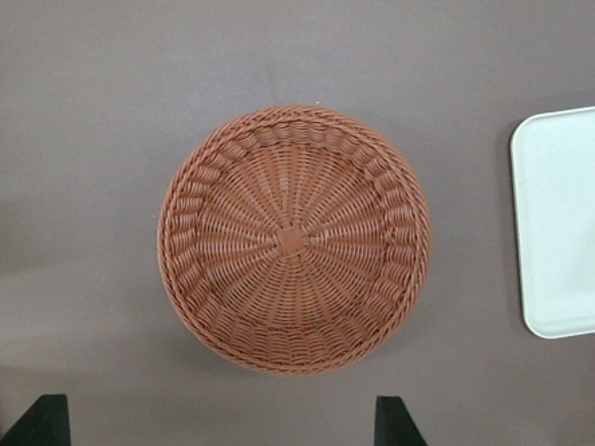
<question>In the actual world, the tray seen at column 576, row 217 is how far from the point at column 294, row 105 (cm)? A rough figure will do. Answer in a sentence.</question>
<answer>I get 36 centimeters.</answer>
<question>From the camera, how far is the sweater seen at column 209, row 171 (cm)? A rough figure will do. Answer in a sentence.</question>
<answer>The camera can't see the sweater from here.</answer>
<question>Can you see the basket? True or false?</question>
<answer>true</answer>
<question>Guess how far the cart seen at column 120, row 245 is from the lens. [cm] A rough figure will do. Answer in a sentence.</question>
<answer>I don't see a cart.</answer>
<question>distance from camera to the point at column 213, row 225 (cm)? A rough figure will do. Tell me briefly.</question>
<answer>59 centimeters or so.</answer>
